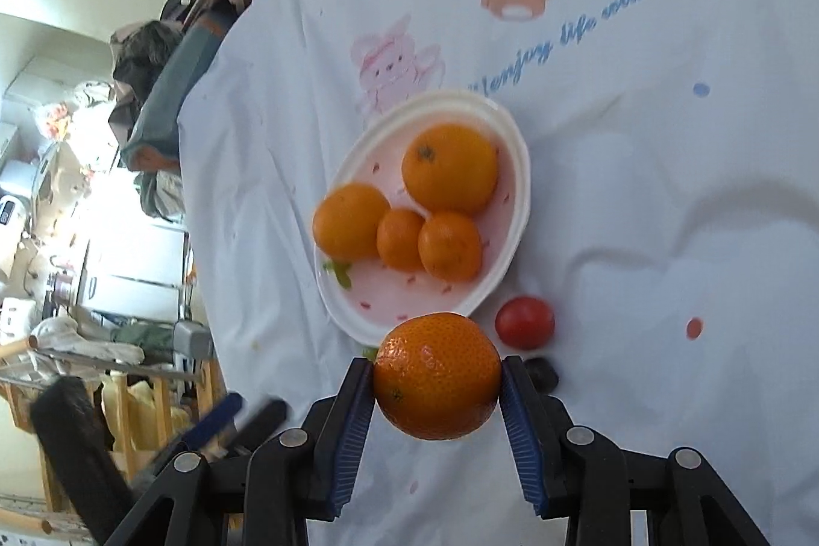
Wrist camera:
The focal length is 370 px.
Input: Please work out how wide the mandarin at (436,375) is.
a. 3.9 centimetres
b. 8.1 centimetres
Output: a
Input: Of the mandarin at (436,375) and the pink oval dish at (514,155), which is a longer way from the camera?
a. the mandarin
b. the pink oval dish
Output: b
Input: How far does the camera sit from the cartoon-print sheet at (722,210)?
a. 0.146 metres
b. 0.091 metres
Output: a
